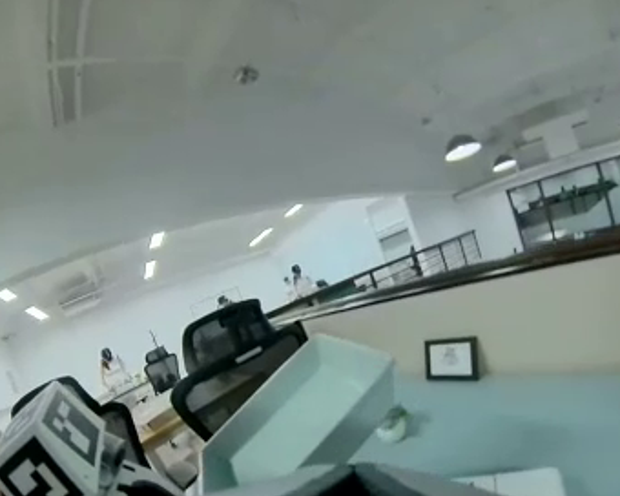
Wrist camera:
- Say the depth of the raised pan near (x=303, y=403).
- I'd estimate 29 centimeters.
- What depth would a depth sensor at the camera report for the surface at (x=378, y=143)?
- 437 centimeters, roughly.
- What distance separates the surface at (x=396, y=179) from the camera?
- About 457 centimeters.
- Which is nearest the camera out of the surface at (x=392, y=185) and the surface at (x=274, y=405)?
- It's the surface at (x=274, y=405).
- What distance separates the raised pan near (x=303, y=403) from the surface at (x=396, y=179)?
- Just about 471 centimeters.
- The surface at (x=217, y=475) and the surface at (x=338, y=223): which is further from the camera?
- Probably the surface at (x=338, y=223).
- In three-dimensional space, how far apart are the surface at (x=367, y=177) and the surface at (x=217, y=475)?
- It comes to 428 centimeters.
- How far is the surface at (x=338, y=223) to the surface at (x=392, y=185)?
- ~169 centimeters
